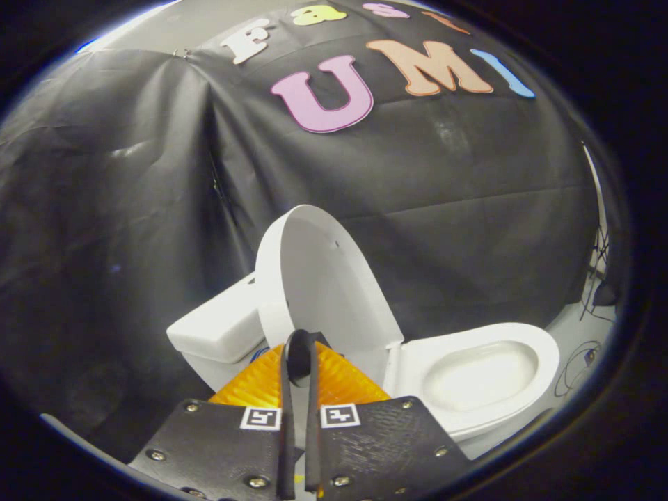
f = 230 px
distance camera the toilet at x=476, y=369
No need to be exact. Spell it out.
Three hundred seventy-four millimetres.
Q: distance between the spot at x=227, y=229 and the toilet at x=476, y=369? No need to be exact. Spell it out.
Seven hundred seventy-one millimetres.
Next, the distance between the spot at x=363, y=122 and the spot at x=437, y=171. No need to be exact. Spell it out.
Two hundred seventy-six millimetres.
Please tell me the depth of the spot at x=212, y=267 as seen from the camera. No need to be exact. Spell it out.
Five hundred twenty-six millimetres.
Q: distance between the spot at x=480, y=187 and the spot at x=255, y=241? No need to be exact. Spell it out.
Seven hundred nine millimetres.
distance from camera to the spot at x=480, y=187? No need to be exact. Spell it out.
Five hundred sixty-one millimetres.
